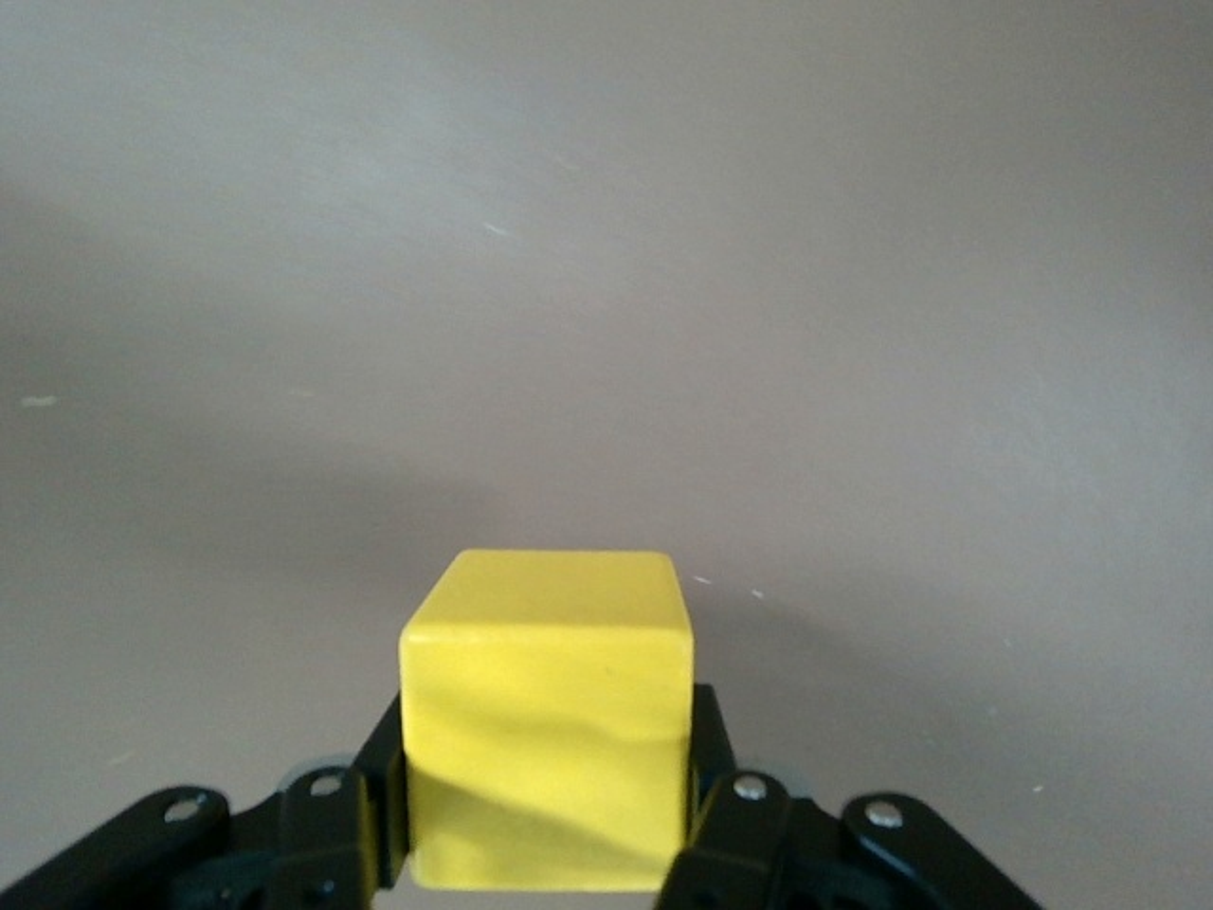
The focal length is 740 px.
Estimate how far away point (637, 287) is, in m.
0.26
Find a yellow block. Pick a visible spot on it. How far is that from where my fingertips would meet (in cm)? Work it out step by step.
Where the fingertips would meet: pixel (562, 725), depth ≈ 16.4 cm
Yellow block: pixel (550, 673), depth ≈ 12.3 cm
Ahead = object depth - fingertip depth = 12.3 - 16.4 = -4.1 cm
Right of the fingertips ≈ 0.1 cm
Down from the fingertips ≈ -2.3 cm
Distance = sqrt(ahead^2 + right^2 + down^2) = sqrt((-4.1)^2 + 0.1^2 + (-2.3)^2) = 4.7 cm
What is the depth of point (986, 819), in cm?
27.8
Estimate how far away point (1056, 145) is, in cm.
25.1
